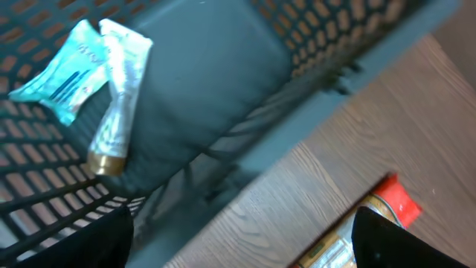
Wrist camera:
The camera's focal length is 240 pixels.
In gripper coordinates, the offset from the fingertips to the teal-and-white pouch at pixel (64,67) is 23cm left, 1cm up and 25cm forward.
The lateral move that lines the hand up with the white tube at pixel (119,82) is 16cm left.
The approach-axis offset between the TCP and the white tube at pixel (119,82) is 25cm.
